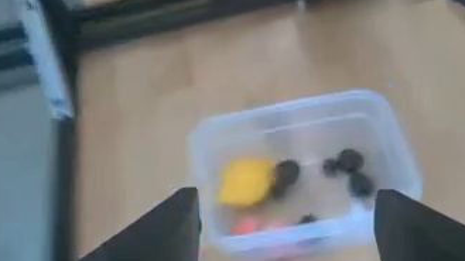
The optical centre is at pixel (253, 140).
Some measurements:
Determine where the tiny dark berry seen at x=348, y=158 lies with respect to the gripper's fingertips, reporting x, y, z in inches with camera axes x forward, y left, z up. 13.6, -3.4, 0.0
